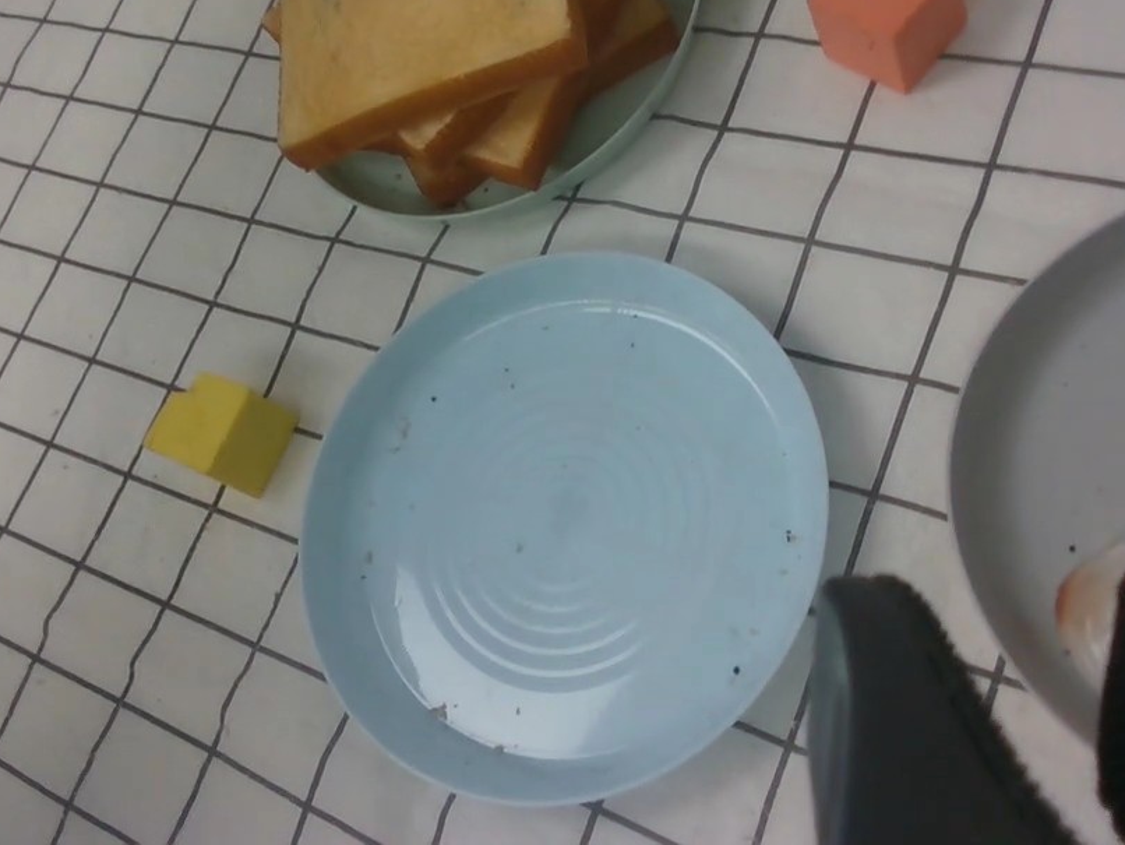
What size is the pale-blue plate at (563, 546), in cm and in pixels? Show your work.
Physical span: about 18.5 cm
Edge pixels: (395, 758), (733, 301)
Apparent span = sqrt((733 - 395)^2 + (758 - 301)^2) = 568 px
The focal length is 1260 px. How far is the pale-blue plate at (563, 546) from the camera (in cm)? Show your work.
Depth = focal length * physical span / apparent span = 1260 * 18.5 / 568 = 41.0 cm
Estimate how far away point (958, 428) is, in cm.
37.2
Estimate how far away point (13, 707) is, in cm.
50.0
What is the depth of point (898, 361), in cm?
40.7
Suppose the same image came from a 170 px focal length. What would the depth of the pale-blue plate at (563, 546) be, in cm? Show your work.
Depth = focal length * physical span / apparent span = 170 * 18.5 / 568 = 5.5 cm
